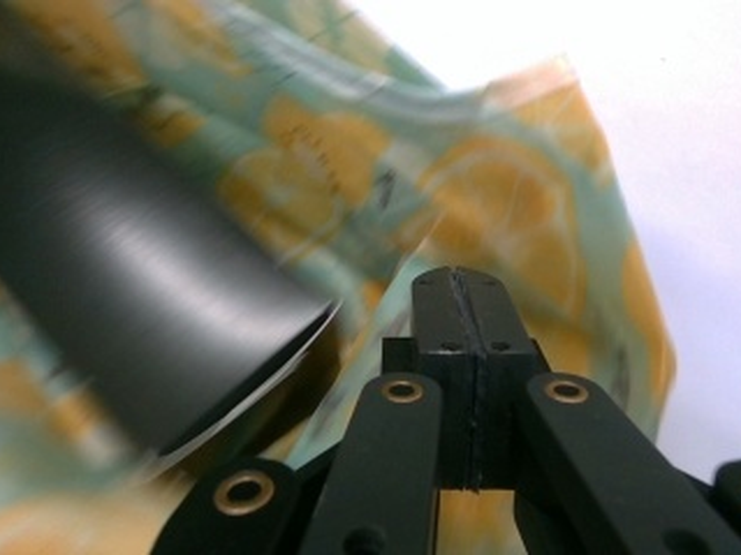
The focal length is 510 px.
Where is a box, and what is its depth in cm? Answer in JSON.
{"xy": [114, 301], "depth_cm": 10.4}
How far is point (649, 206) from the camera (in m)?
0.202
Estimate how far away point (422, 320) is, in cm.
8.8
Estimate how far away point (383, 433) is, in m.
0.062
